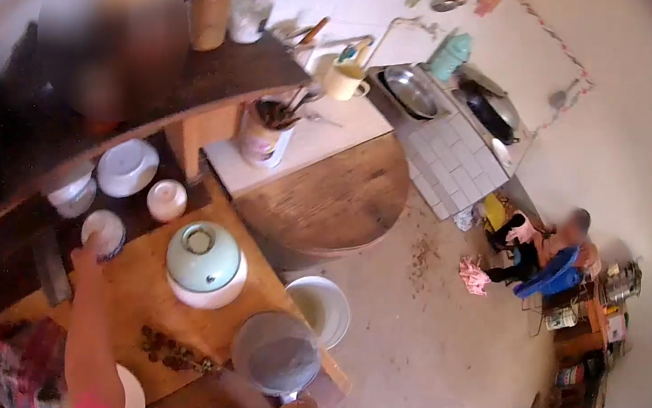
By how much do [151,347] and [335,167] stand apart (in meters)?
0.711

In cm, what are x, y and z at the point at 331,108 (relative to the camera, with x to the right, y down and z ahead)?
(2.4, -34.4, 95.2)

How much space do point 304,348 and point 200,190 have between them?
0.454 metres

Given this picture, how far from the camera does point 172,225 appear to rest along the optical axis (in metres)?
0.588

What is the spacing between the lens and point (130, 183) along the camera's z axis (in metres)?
0.560

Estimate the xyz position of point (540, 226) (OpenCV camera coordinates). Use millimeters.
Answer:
(1602, 167, 1586)

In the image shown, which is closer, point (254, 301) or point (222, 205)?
point (254, 301)

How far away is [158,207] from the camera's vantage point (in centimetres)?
56.5

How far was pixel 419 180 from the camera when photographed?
1.783 m

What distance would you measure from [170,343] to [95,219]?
319mm

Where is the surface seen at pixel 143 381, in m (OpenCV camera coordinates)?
(-0.376, 0.378, 0.393)

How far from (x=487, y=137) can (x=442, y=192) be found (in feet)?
1.621

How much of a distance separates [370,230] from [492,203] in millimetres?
1970

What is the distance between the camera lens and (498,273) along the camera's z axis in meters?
1.776

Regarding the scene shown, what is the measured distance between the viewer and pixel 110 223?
47.5 cm

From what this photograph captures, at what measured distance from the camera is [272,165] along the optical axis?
29.07 inches

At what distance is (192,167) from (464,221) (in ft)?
6.112

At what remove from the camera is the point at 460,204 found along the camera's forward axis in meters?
1.640

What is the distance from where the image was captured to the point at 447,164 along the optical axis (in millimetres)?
1556
